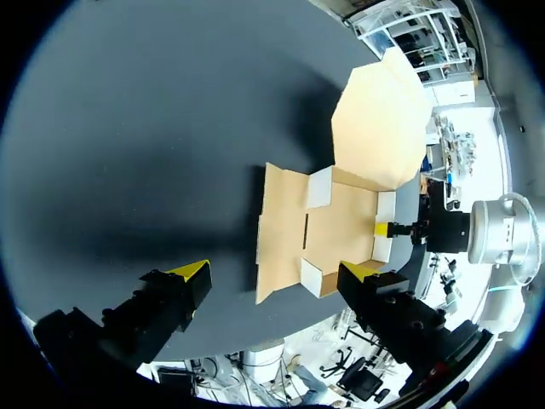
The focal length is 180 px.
**Which is further into the scene, point [407, 165] or point [331, 324]? Reply in plain English.**
Checking point [407, 165] against point [331, 324], the farther from the camera turns out to be point [331, 324].

**How far off is point [239, 81] from whoever took this picture in cm? Reply in plain English.**
Seen from the camera, point [239, 81] lies at a depth of 16.3 cm.

**How far away does point [387, 72] sit from the point where this was shot in cm? Reply in plain English.**
The estimated depth of point [387, 72] from the camera is 12.3 cm.

**Depth to point [165, 226], please. Give it in cm. Reply in plain English.**
The distance from the camera to point [165, 226] is 13.4 cm.

**Of point [217, 227] and point [400, 172], which one is farther from the camera? Reply in plain English.**
Comparing point [400, 172] with point [217, 227], the object at greater depth is point [400, 172].

